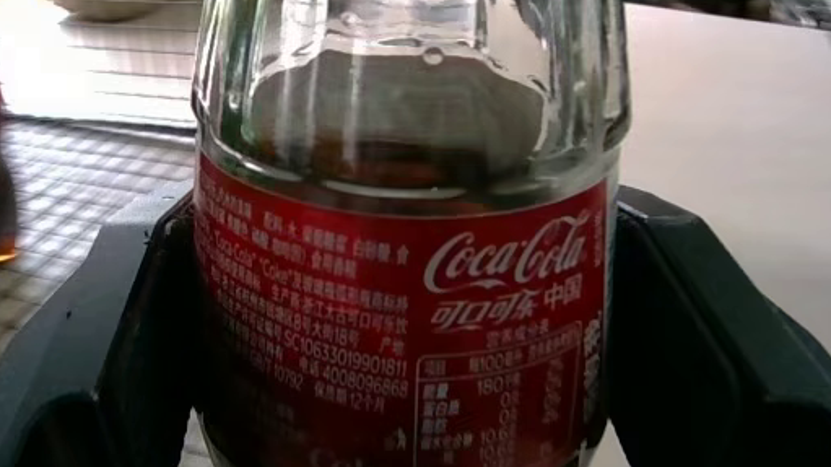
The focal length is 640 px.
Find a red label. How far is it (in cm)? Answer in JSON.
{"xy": [418, 355], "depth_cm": 5.9}
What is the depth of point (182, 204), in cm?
7.9
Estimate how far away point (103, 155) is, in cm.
31.4
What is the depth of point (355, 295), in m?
0.059
